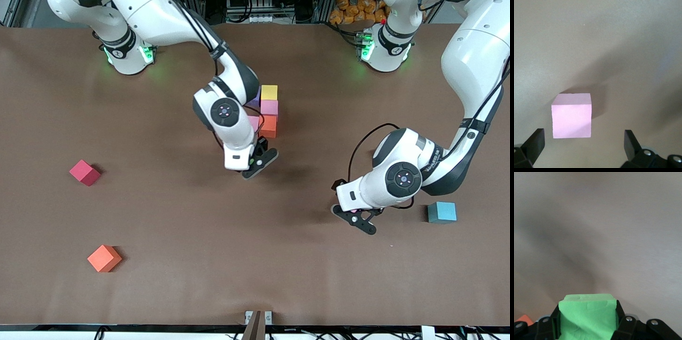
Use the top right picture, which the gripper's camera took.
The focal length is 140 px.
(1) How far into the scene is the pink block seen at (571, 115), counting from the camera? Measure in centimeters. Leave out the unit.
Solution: 21.6
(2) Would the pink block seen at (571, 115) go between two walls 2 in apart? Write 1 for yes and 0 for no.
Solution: 0
